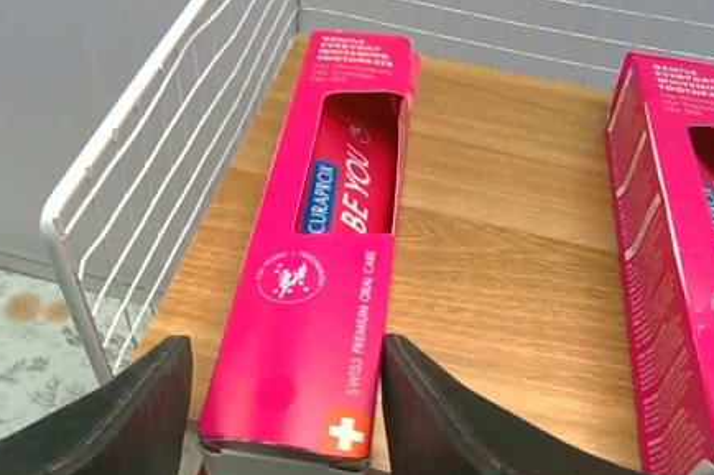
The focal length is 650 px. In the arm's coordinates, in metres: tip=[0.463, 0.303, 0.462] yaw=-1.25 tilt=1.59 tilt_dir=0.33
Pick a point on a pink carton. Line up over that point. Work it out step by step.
Pink carton: at (287, 415)
Going straight down, the gripper lands at: (284, 350)
Offset right in the image ~ 0.001 m
Offset up in the image ~ -0.023 m
Image right, in the arm's axes = (cos(yaw), sin(yaw)) = (cos(-1.25), sin(-1.25)) = (0.315, -0.949)
Image up, in the arm's axes = (-sin(yaw), cos(yaw)) = (0.949, 0.315)
Move = offset right * image right + offset up * image up = 0.001 * (0.315, -0.949) + (-0.023) * (0.949, 0.315) = (-0.022, -0.008) m
Goal = tip + move = (0.463, 0.303) + (-0.022, -0.008) = (0.441, 0.295) m
Distance to move = sqrt((-0.022)**2 + (-0.008)**2) = 0.023 m
Lined up already (within 0.02 m)? 0.023 >= 0.02, so no
